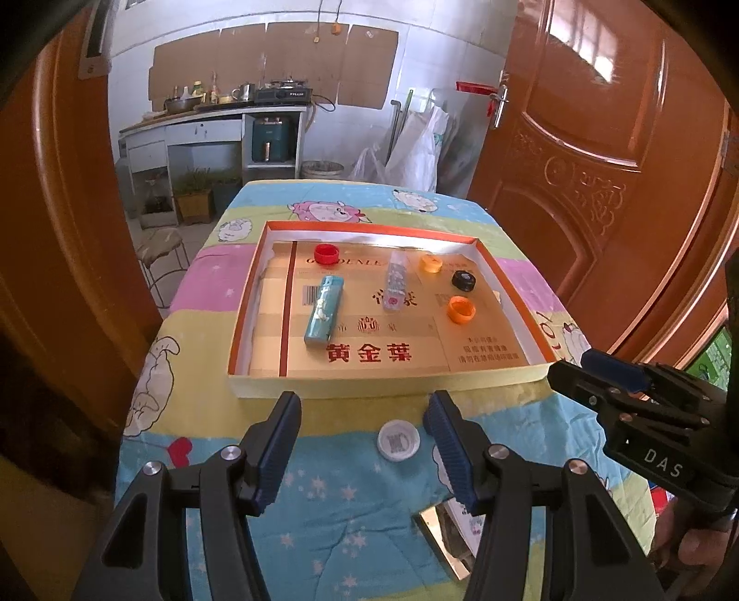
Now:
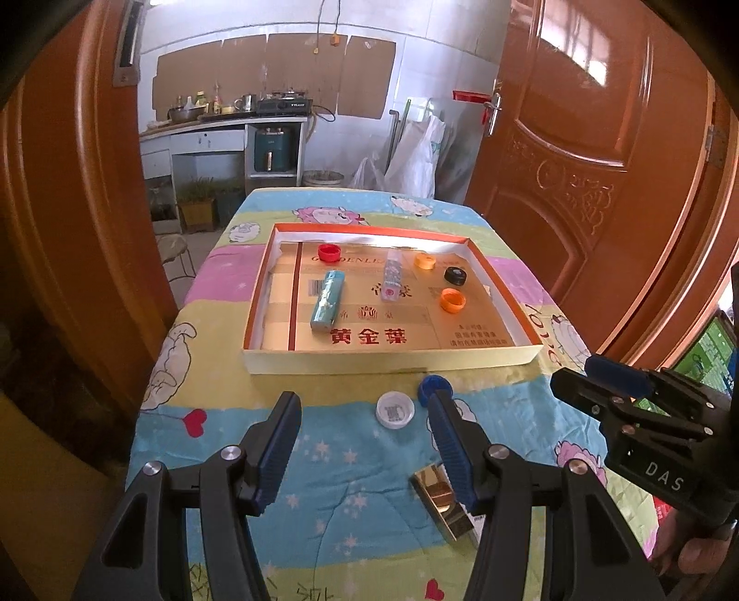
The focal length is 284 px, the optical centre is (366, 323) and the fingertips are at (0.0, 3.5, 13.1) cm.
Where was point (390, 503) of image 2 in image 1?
[392, 541]
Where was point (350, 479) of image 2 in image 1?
[349, 517]
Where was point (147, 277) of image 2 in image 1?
[121, 289]
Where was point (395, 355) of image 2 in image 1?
[398, 374]
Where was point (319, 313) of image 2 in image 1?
[314, 327]
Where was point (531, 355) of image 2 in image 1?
[545, 372]
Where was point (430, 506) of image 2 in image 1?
[434, 543]
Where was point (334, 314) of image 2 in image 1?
[331, 327]
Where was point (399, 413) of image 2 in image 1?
[403, 443]
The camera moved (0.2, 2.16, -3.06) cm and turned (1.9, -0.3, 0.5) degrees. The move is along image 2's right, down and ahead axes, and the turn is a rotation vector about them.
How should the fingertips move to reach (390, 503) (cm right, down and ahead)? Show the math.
Match in image 1: (392, 541)
Lens distortion: too large to triangulate
Depth ≈ 17.3 cm
Right of the camera ≈ 1.7 cm
Down from the camera ≈ 12.9 cm
From the fingertips = (right, down, depth) - fingertips = (1.7, 12.9, 17.3) - (0.0, 3.5, 13.1) = (1.7, 9.4, 4.2) cm
Is that point where the fingertips would close? no
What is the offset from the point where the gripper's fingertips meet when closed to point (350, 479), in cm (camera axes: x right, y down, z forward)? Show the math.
Match in image 1: (349, 517)
Lens distortion: too large to triangulate
Depth ≈ 18.2 cm
Right of the camera ≈ -1.2 cm
Down from the camera ≈ 11.2 cm
From the fingertips = (right, down, depth) - fingertips = (-1.2, 11.2, 18.2) - (0.0, 3.5, 13.1) = (-1.2, 7.7, 5.1) cm
Is that point where the fingertips would close? no
